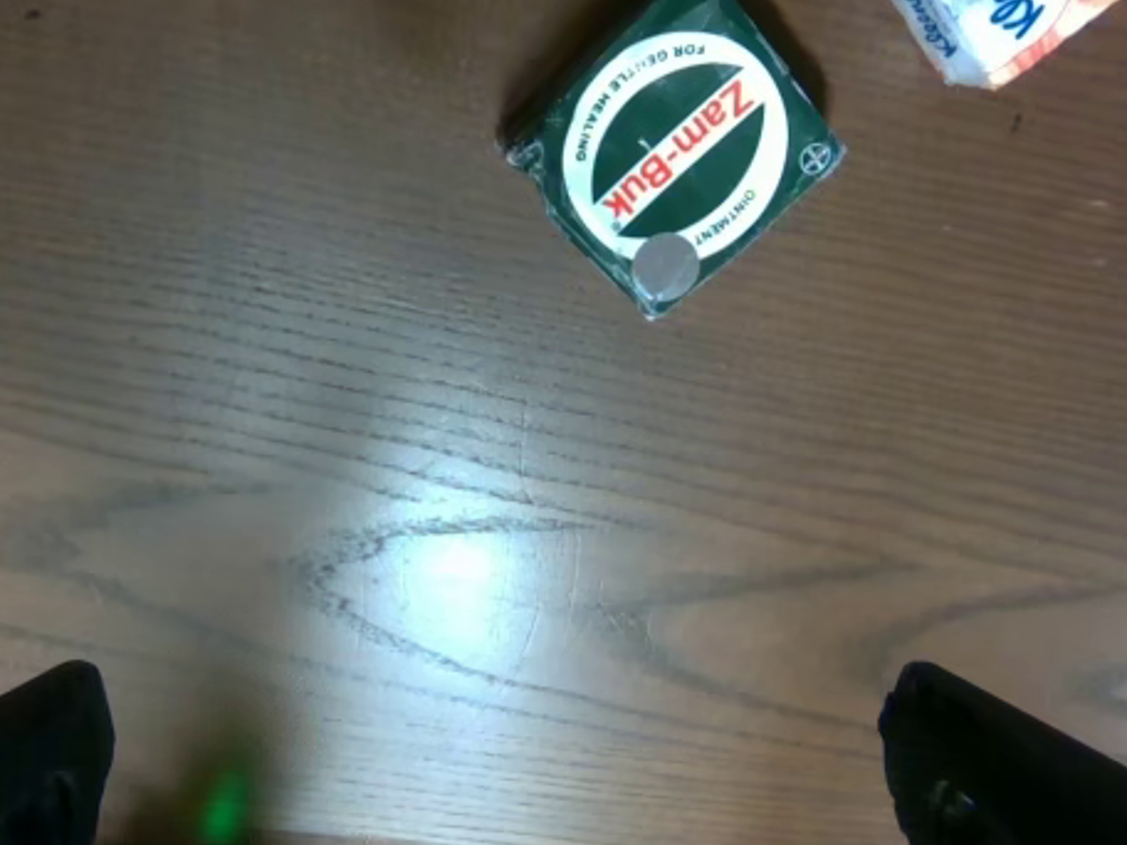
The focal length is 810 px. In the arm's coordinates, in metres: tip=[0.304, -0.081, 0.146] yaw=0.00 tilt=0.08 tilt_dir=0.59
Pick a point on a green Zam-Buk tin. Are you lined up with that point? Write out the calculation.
Green Zam-Buk tin: at (673, 151)
Where the gripper would land: (456, 326)
Error right in the picture ~ 0.053 m
Error up in the picture ~ 0.053 m
Picture right, in the arm's axes = (cos(yaw), sin(yaw)) = (cos(0.00), sin(0.00)) = (1.000, 0.000)
Picture up, in the arm's axes = (-sin(yaw), cos(yaw)) = (0.000, 1.000)
Move = error right * picture right + error up * picture up = 0.053 * (1.000, 0.000) + 0.053 * (0.000, 1.000) = (0.053, 0.053) m
New position = tip + move = (0.304, -0.081) + (0.053, 0.053) = (0.357, -0.028) m
Distance to move = sqrt(0.053**2 + 0.053**2) = 0.075 m
Lined up (within 0.02 m)? 0.075 >= 0.02, so no
